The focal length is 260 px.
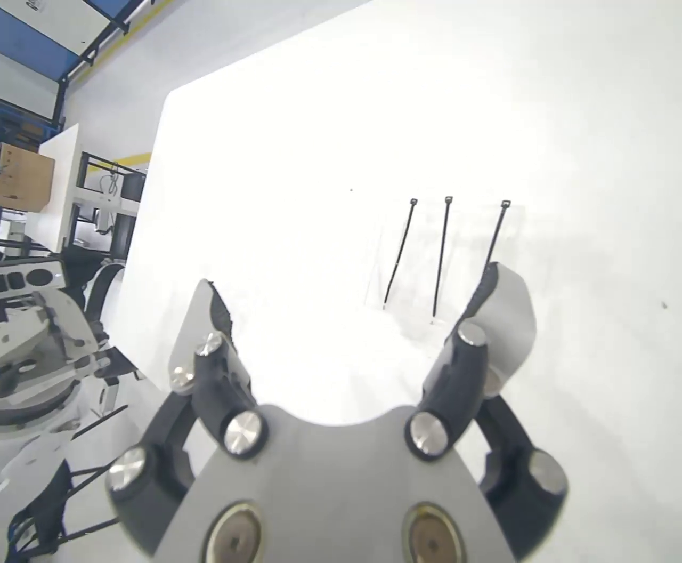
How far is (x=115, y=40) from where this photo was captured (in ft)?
8.540

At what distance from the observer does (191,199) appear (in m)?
0.429

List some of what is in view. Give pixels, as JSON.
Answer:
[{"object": "zip ties", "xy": [443, 250]}]

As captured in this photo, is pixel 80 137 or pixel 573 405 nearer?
pixel 573 405

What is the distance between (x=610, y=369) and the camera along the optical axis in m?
0.154

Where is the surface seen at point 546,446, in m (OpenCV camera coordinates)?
(0.139, 0.122, 0.165)

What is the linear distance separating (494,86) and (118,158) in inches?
127.26

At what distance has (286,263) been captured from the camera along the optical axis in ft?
0.986

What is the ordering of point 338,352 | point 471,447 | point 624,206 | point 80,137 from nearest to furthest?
1. point 624,206
2. point 471,447
3. point 338,352
4. point 80,137

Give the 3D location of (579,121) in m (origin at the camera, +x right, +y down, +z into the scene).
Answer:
(0.170, -0.107, 0.174)

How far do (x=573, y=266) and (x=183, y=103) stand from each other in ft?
2.198

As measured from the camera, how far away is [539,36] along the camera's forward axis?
18.9 centimetres

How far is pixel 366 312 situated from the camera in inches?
9.50

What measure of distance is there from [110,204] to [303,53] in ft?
5.033

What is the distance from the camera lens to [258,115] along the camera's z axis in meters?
0.356

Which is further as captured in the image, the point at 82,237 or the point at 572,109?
the point at 82,237

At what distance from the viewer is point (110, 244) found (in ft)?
6.812

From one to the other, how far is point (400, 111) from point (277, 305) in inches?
10.08
